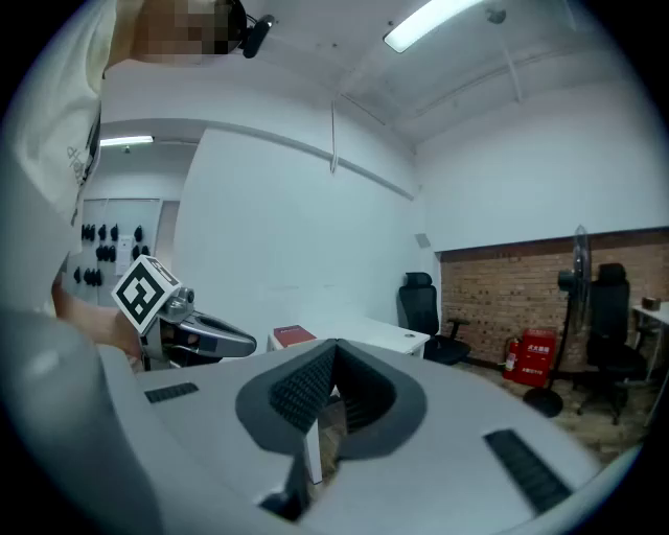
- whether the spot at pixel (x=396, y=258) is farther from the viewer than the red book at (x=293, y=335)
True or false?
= true
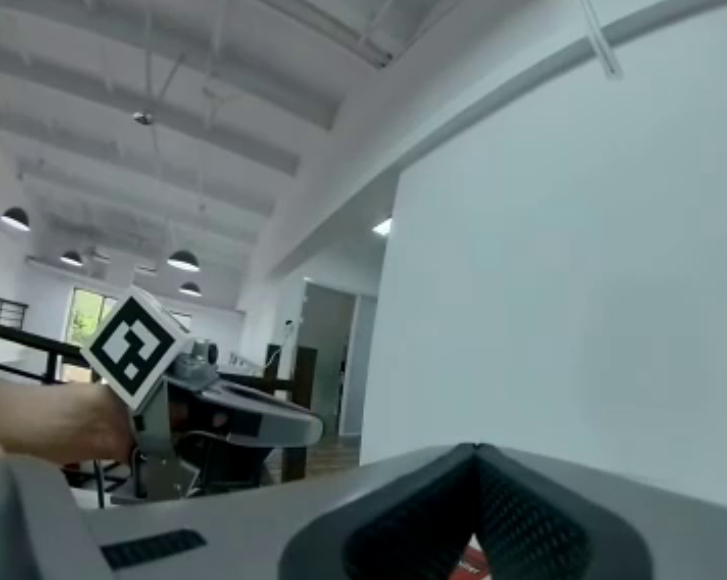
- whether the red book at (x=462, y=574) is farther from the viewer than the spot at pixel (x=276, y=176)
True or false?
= false
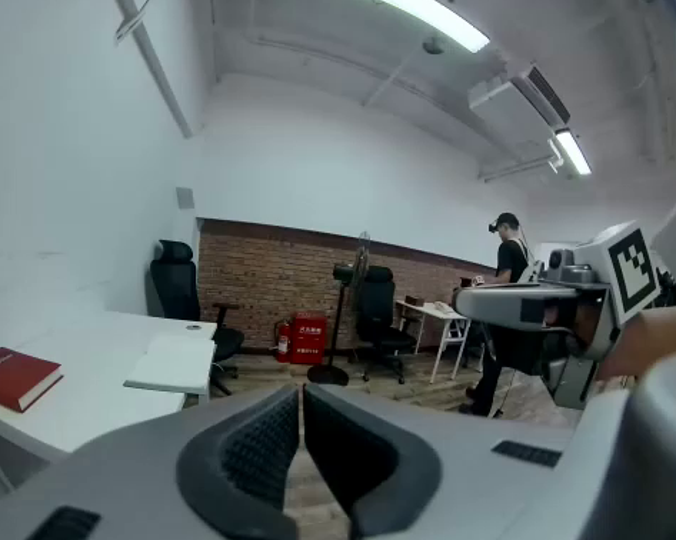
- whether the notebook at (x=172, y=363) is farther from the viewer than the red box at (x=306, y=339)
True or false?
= false
